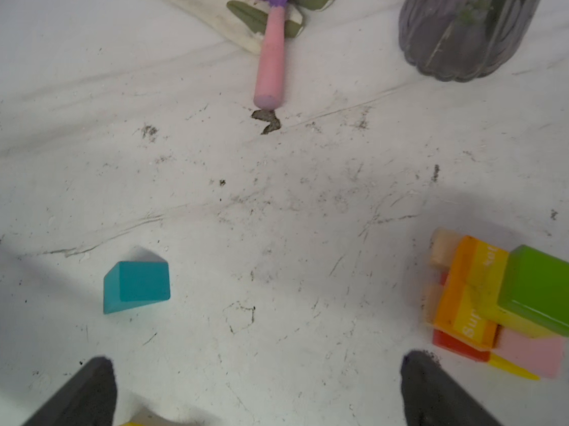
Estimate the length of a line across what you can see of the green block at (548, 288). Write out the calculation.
Physical size ~ 3.1 cm
Edge pixels: (535, 322), (560, 259)
Size in the image = sqrt((560 - 535)**2 + (322 - 259)**2) = 68 px
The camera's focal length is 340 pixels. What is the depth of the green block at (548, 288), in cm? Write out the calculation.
Distance = focal length * physical size / size in the image = 340 * 3.1 / 68 = 15.5 cm
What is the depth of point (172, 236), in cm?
30.2
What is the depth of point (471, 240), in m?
0.219
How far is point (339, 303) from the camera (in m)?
0.258
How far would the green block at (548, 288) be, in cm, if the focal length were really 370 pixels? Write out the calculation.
Distance = focal length * physical size / size in the image = 370 * 3.1 / 68 = 16.9 cm
